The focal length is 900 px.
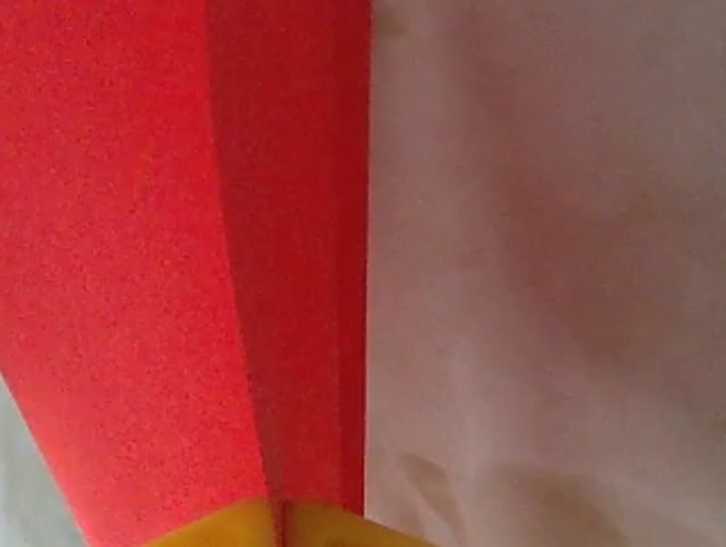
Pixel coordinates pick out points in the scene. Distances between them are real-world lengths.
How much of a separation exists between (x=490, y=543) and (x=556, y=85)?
0.219 ft

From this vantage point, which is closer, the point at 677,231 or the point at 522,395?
the point at 677,231

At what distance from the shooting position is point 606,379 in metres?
0.114

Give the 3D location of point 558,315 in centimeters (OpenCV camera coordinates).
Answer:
(2.5, 0.5, 11.8)

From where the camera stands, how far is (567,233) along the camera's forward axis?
114mm

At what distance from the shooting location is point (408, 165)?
13.3 cm

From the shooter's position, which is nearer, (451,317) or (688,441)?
(688,441)

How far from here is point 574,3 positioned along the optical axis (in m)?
0.107

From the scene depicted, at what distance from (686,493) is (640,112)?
0.044m

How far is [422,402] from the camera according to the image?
0.461ft

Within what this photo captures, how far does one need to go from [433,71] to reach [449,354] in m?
0.041

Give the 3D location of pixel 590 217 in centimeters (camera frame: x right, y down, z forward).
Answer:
(2.7, -0.7, 11.1)

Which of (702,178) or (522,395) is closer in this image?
(702,178)

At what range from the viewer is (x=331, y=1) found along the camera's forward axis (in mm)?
124

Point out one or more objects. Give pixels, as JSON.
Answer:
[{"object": "plane", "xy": [114, 156]}]

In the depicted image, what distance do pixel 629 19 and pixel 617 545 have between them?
0.212ft

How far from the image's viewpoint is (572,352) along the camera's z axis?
118 mm

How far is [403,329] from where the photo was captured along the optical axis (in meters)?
0.140
